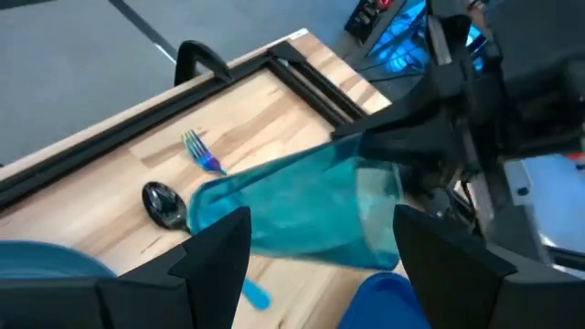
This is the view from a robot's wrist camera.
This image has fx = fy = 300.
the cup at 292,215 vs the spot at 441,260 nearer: The spot at 441,260.
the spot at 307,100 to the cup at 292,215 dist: 42.8 cm.
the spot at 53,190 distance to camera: 33.2 cm.
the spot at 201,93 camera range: 47.1 cm.
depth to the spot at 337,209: 15.7 cm.
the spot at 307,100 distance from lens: 56.8 cm.
